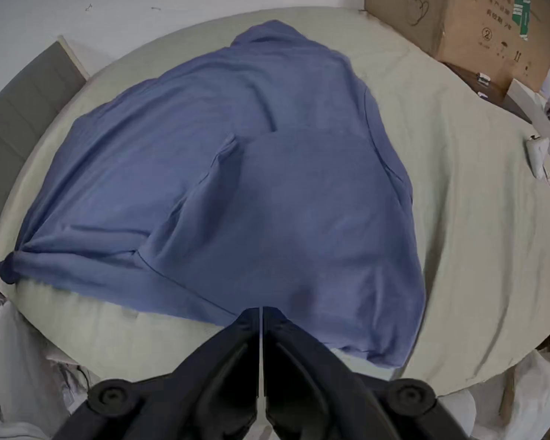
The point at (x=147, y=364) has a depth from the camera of 13.4 cm.
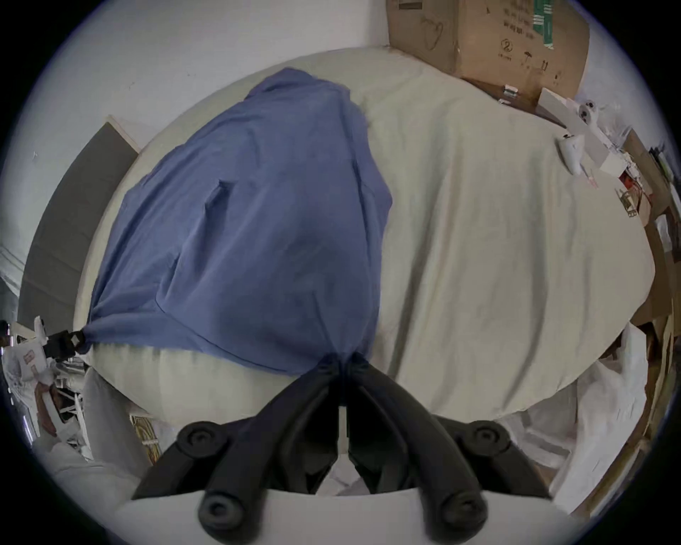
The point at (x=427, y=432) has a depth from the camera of 4.5 cm.
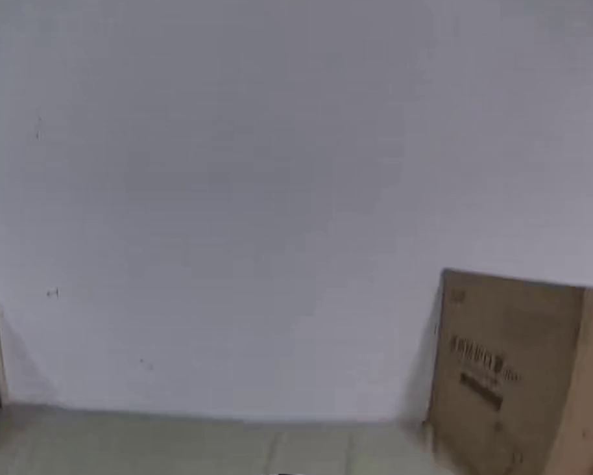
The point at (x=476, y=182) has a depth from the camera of 113.9 cm.
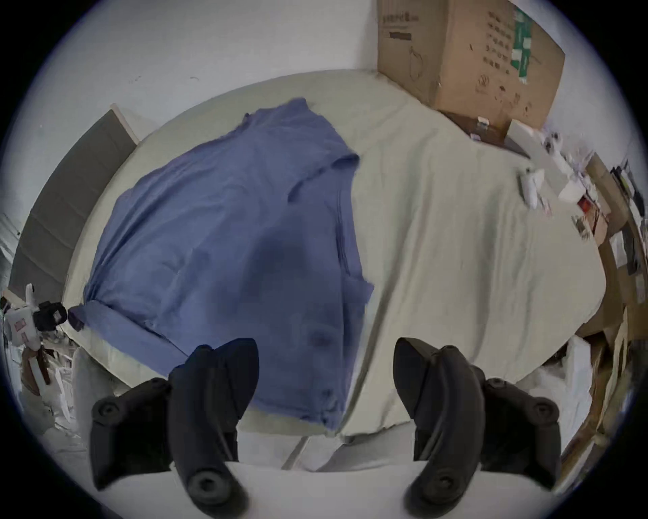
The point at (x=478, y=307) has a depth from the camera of 15.9 cm.
